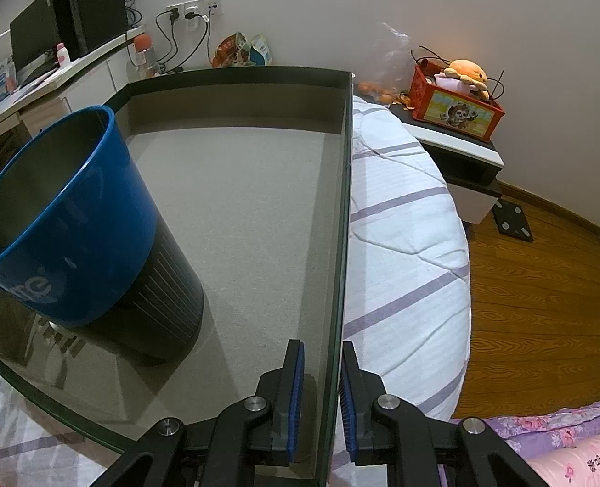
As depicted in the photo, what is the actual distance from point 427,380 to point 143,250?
15.3cm

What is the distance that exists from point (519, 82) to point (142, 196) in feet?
4.549

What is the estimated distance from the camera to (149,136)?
0.255 metres

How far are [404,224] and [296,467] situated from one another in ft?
0.557

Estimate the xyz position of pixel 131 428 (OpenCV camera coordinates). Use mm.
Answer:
(-94, 95, 109)

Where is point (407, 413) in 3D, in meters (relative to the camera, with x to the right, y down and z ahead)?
(0.030, 0.047, 0.065)

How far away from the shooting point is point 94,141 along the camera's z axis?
0.078 meters

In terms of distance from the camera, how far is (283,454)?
0.058 m

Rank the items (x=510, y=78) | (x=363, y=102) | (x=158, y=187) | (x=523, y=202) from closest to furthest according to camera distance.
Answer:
(x=158, y=187)
(x=363, y=102)
(x=510, y=78)
(x=523, y=202)

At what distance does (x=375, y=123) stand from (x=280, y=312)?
22.2 cm

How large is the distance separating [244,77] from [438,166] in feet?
2.888

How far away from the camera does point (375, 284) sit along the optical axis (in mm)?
167

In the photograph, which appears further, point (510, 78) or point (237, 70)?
point (510, 78)

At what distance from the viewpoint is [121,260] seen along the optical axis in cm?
7.2

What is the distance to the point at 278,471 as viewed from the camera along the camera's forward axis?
0.330 feet

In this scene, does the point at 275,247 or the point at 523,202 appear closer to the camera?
the point at 275,247

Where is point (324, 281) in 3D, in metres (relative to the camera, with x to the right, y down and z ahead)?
(0.014, 0.022, 0.164)

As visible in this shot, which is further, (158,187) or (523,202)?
(523,202)

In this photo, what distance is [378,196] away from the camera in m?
0.210

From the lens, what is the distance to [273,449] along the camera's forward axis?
5.8 centimetres

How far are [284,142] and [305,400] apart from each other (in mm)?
203

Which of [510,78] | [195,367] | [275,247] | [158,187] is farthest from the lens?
[510,78]

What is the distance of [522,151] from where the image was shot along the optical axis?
1059 millimetres
